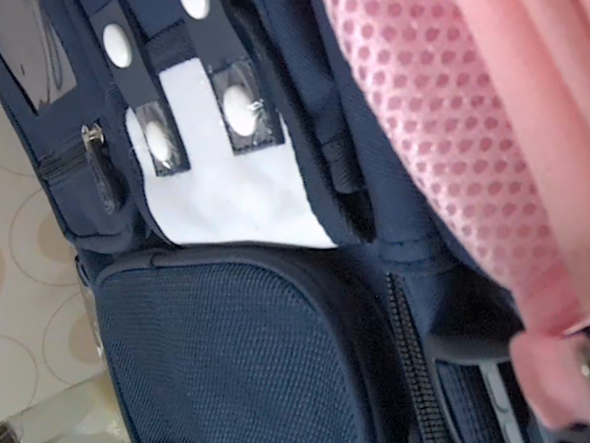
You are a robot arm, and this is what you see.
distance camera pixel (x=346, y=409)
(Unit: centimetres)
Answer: Approximately 17.9 cm.
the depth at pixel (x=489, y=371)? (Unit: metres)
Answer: Approximately 0.125 m.
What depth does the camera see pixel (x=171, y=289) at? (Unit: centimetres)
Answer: Approximately 26.5 cm.
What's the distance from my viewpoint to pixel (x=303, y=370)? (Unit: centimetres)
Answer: Approximately 20.2 cm.
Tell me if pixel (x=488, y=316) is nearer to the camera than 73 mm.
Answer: No.
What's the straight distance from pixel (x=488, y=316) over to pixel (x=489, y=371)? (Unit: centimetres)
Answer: Approximately 1.1 cm.
